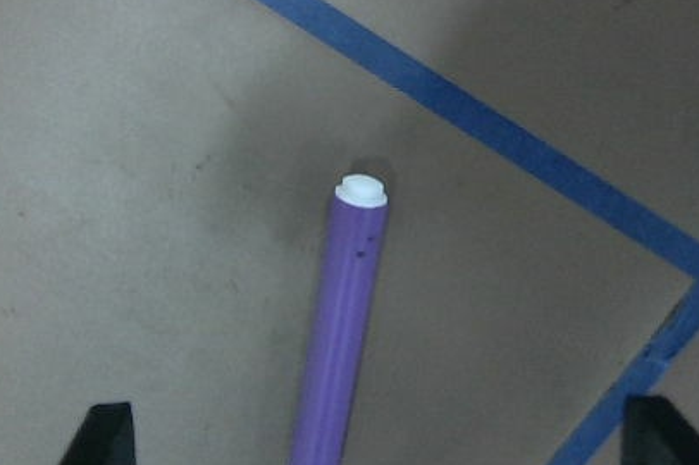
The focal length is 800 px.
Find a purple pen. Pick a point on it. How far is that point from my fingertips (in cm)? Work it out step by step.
Where the fingertips would meet: pixel (373, 417), depth: about 16.0 cm
Purple pen: pixel (358, 212), depth: about 22.3 cm
Forward = object depth - fingertip depth = 22.3 - 16.0 = 6.3 cm
Right of the fingertips: about 0.1 cm
Down from the fingertips: about -3.5 cm
Distance = sqrt(forward^2 + right^2 + down^2) = sqrt(6.3^2 + 0.1^2 + (-3.5)^2) = 7.2 cm
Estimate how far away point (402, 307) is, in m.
0.24
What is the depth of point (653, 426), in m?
0.13
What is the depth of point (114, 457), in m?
0.13
